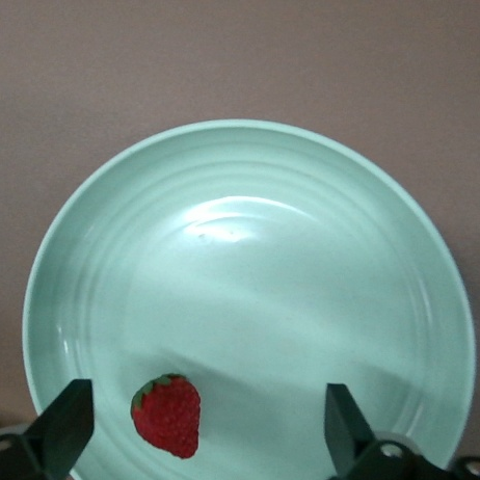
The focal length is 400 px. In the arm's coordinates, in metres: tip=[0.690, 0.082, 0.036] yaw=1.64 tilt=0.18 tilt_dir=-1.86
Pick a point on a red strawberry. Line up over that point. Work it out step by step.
Red strawberry: pixel (165, 405)
Where the gripper would land: (225, 378)
Error right in the picture ≈ -0.025 m
Error up in the picture ≈ -0.007 m
Picture right, in the arm's axes = (cos(yaw), sin(yaw)) = (cos(1.64), sin(1.64)) = (-0.069, 0.998)
Picture up, in the arm's axes = (-sin(yaw), cos(yaw)) = (-0.998, -0.069)
Move = error right × picture right + error up × picture up = -0.025 × (-0.069, 0.998) + (-0.007) × (-0.998, -0.069) = (0.009, -0.024) m
Goal = tip + move = (0.690, 0.082) + (0.009, -0.024) = (0.699, 0.058) m
Distance to move = √(0.009² + (-0.024)²) = 0.026 m
Lined up already (within 0.02 m)? 0.026 ≥ 0.02, so no
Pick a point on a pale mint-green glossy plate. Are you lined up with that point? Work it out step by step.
Pale mint-green glossy plate: pixel (244, 257)
Where the gripper would land: (225, 378)
Error right in the picture ≈ 0.011 m
Error up in the picture ≈ 0.059 m
Picture right, in the arm's axes = (cos(yaw), sin(yaw)) = (cos(1.64), sin(1.64)) = (-0.069, 0.998)
Picture up, in the arm's axes = (-sin(yaw), cos(yaw)) = (-0.998, -0.069)
Move = error right × picture right + error up × picture up = 0.011 × (-0.069, 0.998) + 0.059 × (-0.998, -0.069) = (-0.060, 0.007) m
Goal = tip + move = (0.690, 0.082) + (-0.060, 0.007) = (0.630, 0.089) m
Distance to move = √((-0.060)² + 0.007²) = 0.060 m
Lined up (within 0.02 m)? 0.060 ≥ 0.02, so no
